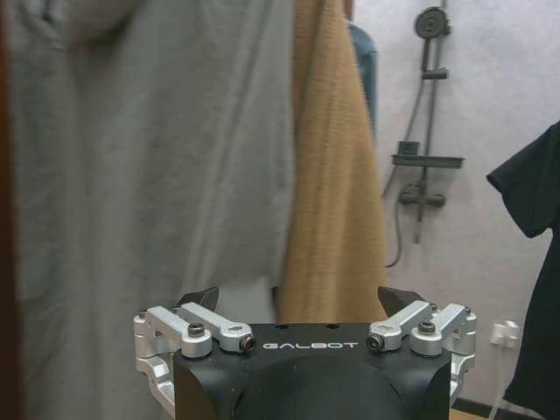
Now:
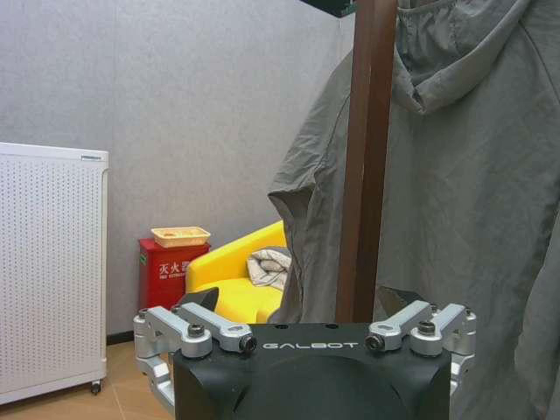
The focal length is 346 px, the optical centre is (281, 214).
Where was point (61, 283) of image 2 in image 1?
out of view
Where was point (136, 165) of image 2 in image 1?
out of view
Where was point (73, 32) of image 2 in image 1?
out of view
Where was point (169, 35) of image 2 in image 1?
out of view
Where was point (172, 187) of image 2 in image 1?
out of view
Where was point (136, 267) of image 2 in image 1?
out of view
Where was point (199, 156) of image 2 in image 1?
hidden
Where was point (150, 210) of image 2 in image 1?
out of view
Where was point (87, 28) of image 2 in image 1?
out of view
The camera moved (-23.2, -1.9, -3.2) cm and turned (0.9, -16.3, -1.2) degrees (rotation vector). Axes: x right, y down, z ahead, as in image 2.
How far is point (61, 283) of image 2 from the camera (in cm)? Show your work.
Same point in image 1: out of view, so can't triangulate
Estimated depth: about 120.0 cm
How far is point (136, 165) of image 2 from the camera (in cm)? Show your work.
Same point in image 1: out of view, so can't triangulate
Estimated depth: about 166.3 cm
